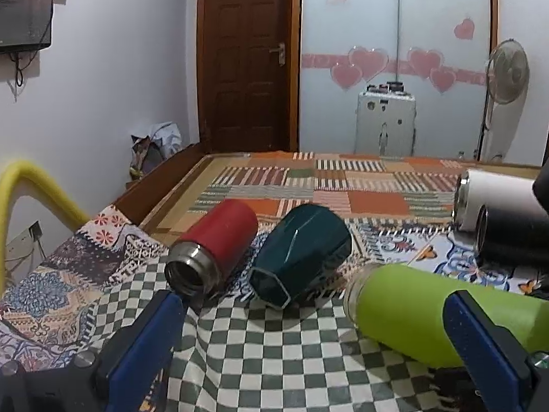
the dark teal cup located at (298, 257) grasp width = 2.7 inches
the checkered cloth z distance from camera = 7.7 inches
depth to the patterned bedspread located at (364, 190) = 41.0 inches
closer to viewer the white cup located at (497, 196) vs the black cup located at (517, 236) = The black cup
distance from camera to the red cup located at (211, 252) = 10.3 inches
